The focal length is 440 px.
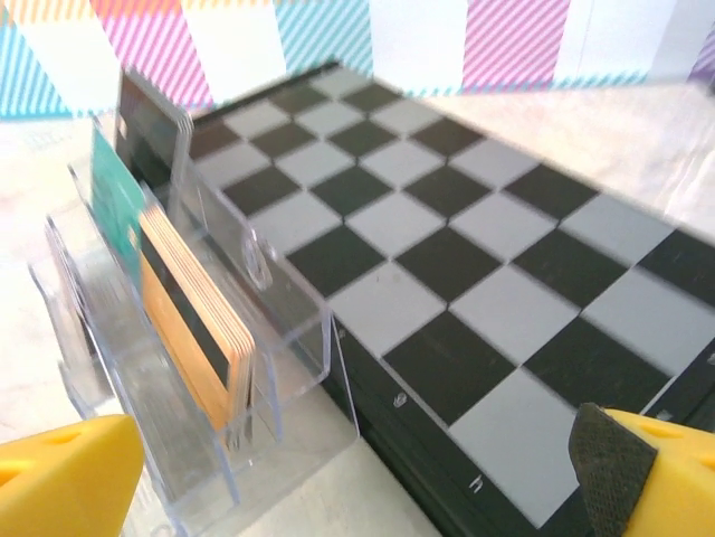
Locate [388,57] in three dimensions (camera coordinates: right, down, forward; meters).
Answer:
(0.035, -0.204, 0.420)

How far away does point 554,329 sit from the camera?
18.4 centimetres

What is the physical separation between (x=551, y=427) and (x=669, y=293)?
0.288 ft

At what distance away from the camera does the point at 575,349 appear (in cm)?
17.6

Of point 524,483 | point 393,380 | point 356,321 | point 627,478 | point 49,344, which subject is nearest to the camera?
point 627,478

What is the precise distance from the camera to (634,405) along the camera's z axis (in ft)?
0.522

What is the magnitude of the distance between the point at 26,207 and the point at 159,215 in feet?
0.887

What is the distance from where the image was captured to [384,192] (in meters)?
0.256

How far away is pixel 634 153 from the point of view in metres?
0.323

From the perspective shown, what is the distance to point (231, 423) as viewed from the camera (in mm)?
140

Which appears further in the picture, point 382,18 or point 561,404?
point 382,18

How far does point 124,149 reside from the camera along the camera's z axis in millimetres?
236

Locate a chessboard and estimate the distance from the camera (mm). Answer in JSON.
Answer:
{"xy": [469, 256], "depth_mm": 216}

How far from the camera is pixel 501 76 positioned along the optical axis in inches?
16.77

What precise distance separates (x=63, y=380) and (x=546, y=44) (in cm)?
46.2

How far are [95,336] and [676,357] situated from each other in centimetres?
24.1

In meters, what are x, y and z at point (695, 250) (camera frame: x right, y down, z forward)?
(0.161, -0.009, 0.205)

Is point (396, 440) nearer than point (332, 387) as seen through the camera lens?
Yes

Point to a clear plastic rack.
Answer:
(149,386)
